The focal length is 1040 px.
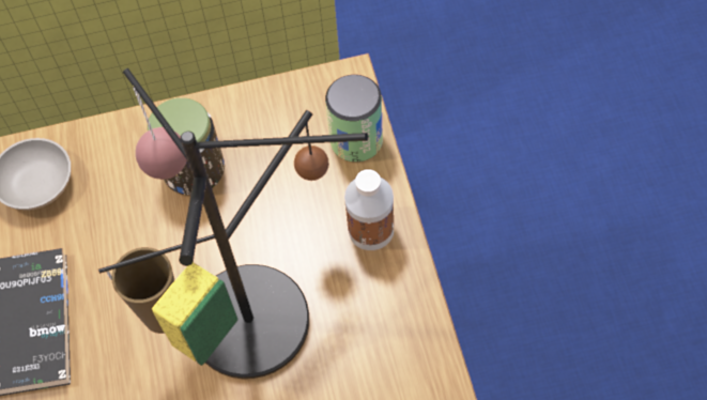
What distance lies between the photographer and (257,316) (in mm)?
1320

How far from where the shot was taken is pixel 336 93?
1366mm

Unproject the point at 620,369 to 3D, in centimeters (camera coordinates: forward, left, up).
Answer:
(215.5, -55.0, -34.9)

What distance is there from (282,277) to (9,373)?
1.194 ft

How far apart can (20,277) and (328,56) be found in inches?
35.30

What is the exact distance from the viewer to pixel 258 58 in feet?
6.611

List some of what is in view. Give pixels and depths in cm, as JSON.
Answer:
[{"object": "can", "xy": [354, 116], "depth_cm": 134.7}, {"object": "book", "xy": [17, 324], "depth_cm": 132.0}, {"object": "ball", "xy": [311, 163], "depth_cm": 122.9}, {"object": "sponge", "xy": [196, 313], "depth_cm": 90.6}]

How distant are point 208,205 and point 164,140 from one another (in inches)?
4.22

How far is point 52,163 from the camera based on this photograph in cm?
145.5

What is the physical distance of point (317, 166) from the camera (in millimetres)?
1231

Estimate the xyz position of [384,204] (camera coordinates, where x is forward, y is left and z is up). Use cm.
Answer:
(129.6, -3.8, -0.6)

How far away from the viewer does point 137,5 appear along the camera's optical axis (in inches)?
71.27

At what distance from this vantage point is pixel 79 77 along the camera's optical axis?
1.935 m

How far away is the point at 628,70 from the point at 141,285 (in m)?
1.665

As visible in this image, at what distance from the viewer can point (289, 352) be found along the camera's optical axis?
1.294 meters
